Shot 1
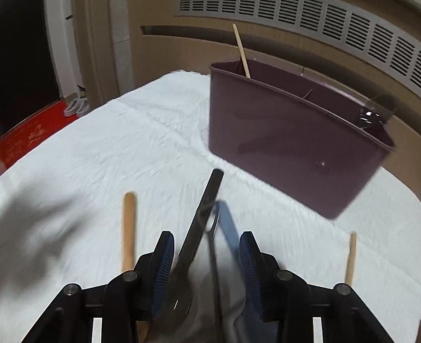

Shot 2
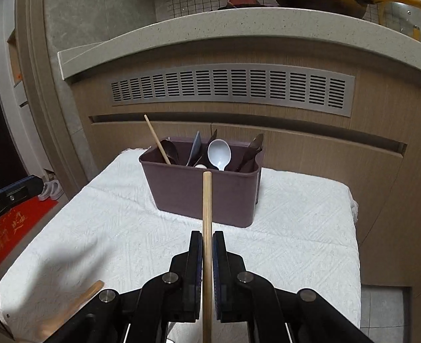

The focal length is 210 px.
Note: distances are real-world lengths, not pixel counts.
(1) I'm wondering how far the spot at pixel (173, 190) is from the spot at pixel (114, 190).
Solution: Roughly 189 mm.
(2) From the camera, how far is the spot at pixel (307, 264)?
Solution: Roughly 242 mm.
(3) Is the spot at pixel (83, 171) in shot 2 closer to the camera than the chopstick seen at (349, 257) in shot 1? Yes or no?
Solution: No.
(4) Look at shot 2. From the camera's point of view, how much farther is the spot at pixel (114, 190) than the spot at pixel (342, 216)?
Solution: Roughly 122 mm.
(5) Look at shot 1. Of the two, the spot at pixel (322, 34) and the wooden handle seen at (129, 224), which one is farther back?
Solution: The spot at pixel (322, 34).
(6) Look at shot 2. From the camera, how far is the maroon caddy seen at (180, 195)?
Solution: Roughly 320 mm.
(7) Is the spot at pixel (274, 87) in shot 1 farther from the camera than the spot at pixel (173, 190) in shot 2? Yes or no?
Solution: No.
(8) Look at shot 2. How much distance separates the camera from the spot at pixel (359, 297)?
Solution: Roughly 180 mm.
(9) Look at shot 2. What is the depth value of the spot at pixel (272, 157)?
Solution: Roughly 426 mm.
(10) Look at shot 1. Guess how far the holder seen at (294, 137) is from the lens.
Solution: Roughly 165 mm.
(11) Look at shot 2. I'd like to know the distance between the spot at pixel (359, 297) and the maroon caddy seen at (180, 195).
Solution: Roughly 312 mm.
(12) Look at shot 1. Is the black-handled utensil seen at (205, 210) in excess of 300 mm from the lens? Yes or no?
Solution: No.
